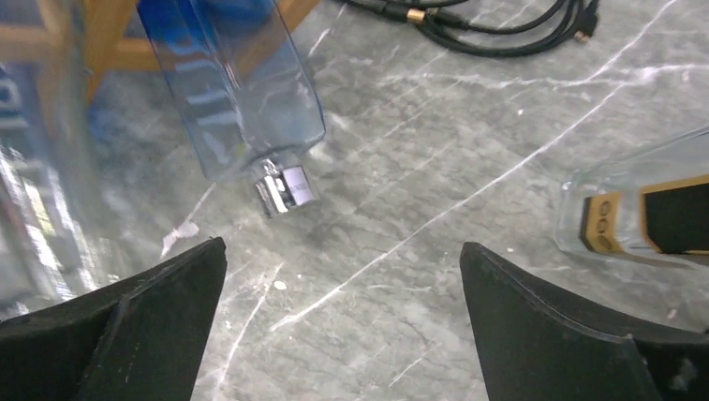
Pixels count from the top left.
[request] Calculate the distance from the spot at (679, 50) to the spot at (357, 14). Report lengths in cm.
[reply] 26.1
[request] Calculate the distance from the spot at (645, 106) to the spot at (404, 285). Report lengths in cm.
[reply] 23.8
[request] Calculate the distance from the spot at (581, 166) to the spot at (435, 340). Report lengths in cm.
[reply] 17.3
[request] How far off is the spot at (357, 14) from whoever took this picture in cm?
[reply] 32.1
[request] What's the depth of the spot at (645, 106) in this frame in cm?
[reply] 31.6
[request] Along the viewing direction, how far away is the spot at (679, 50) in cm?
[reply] 32.2
